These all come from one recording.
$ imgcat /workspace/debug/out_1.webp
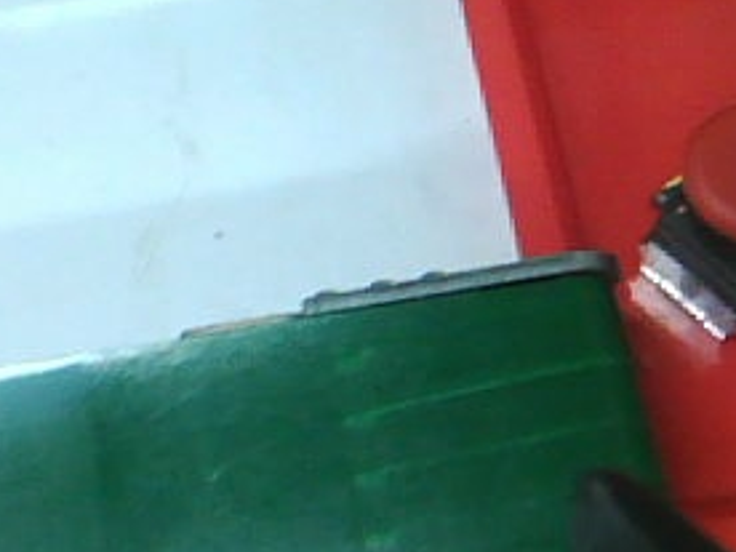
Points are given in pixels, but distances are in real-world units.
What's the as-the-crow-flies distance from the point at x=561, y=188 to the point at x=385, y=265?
Roughly 5.8 centimeters.

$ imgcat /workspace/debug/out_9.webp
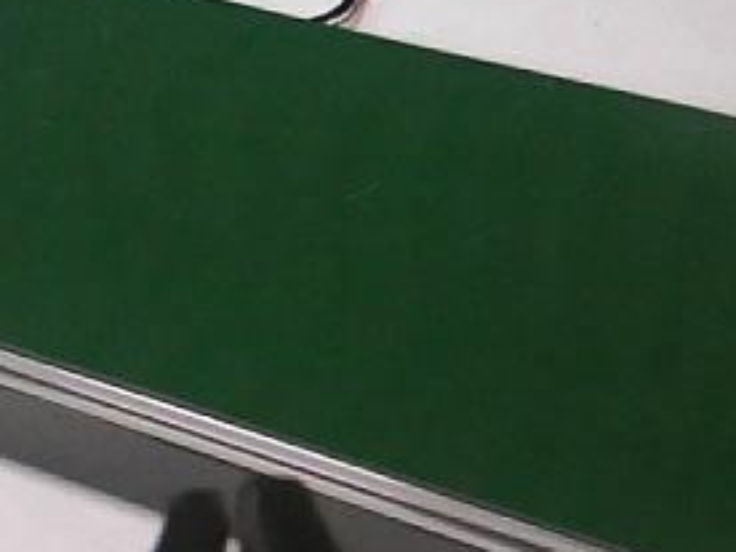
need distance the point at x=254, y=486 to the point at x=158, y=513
I'd say 29.9 centimeters.

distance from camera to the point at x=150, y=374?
Maybe 34.7 centimeters.

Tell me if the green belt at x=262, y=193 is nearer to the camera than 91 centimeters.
yes

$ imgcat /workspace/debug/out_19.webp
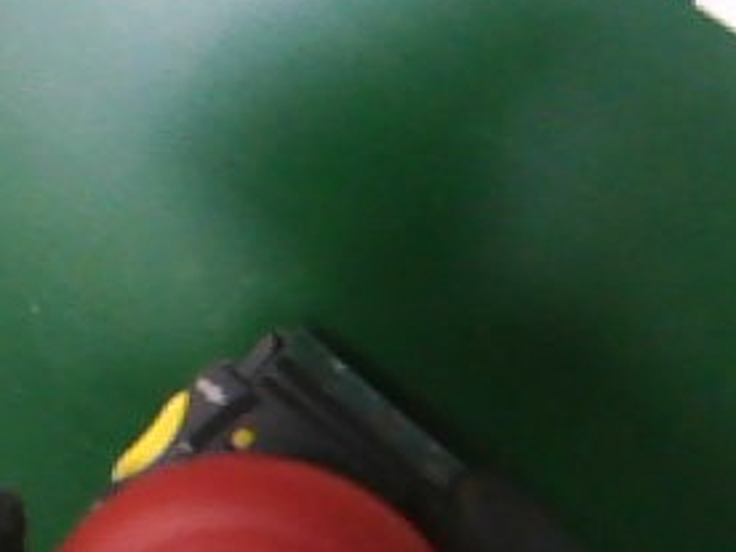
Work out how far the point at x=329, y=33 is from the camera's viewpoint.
Around 17.8 centimeters.

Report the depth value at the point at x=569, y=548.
The camera is 10.2 centimeters from the point at x=569, y=548.

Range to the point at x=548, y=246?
About 18.2 centimeters.

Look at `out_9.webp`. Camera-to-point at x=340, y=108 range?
40.3 centimeters from the camera.

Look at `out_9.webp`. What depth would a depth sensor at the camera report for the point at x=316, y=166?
Estimated at 38.9 centimeters.

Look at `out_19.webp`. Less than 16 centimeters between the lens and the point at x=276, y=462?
yes

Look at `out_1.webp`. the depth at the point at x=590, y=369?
Approximately 32.6 centimeters.

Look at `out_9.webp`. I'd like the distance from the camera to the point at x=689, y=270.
Depth: 36.8 centimeters.

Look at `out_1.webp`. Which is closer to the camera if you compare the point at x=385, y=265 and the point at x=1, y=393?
It's the point at x=1, y=393.

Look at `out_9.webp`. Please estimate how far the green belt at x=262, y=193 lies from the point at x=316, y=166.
Somewhere around 1.9 centimeters.

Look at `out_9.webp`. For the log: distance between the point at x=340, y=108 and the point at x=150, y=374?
The distance is about 10.8 centimeters.

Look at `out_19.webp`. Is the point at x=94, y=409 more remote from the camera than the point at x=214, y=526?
yes

